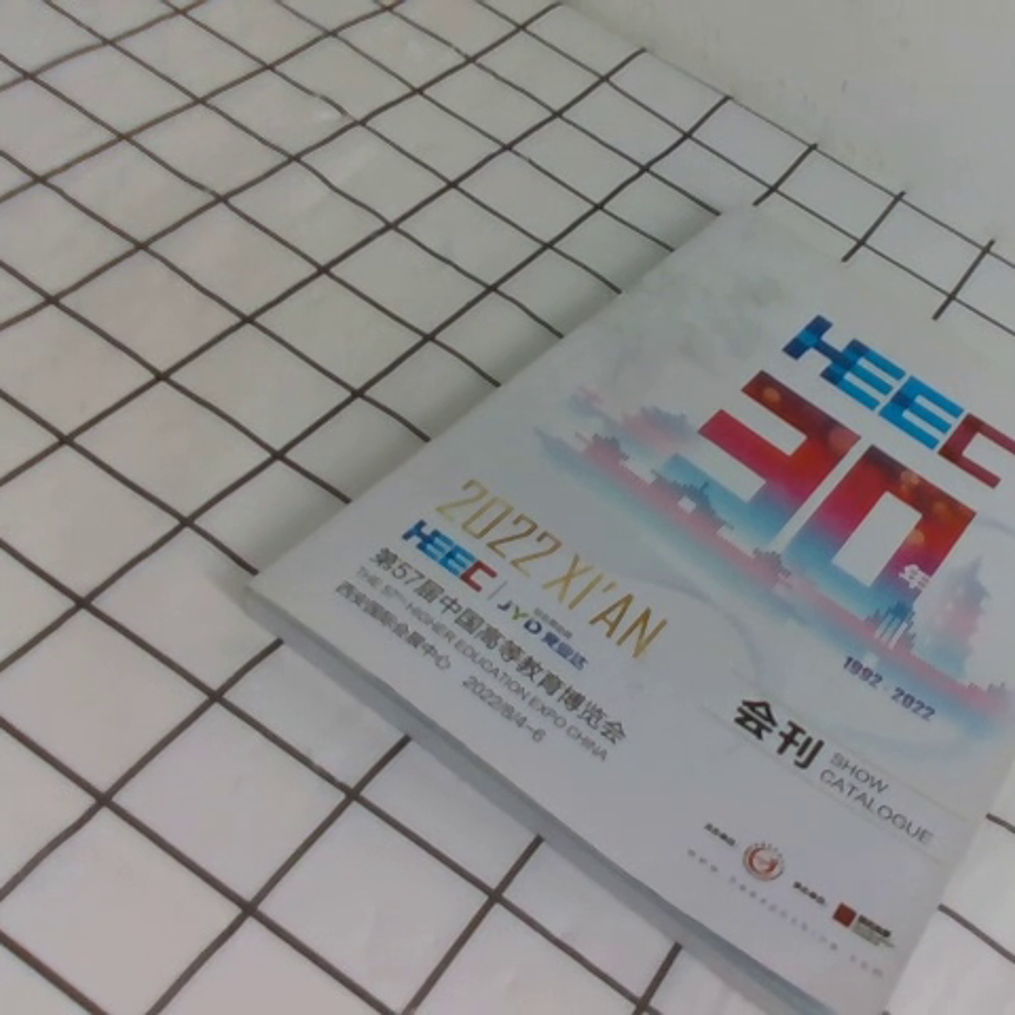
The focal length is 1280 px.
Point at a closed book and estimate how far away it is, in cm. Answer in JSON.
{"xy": [715, 614], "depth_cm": 42.4}
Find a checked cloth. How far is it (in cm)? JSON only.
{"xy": [165, 318], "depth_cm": 44.9}
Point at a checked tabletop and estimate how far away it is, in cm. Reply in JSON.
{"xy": [165, 698], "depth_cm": 36.5}
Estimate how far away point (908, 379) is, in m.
0.53
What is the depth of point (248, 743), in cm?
36.4
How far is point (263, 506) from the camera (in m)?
0.41
